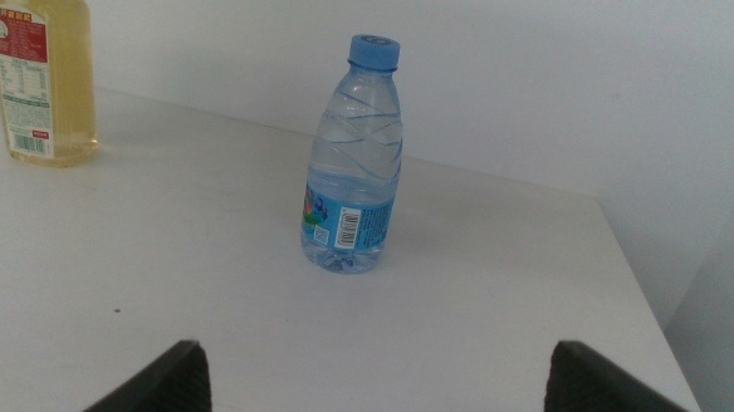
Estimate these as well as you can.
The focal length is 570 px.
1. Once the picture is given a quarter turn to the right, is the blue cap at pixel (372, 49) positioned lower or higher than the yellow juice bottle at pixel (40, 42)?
lower
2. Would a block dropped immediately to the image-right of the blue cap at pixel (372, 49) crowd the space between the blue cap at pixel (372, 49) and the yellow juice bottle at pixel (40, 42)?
no
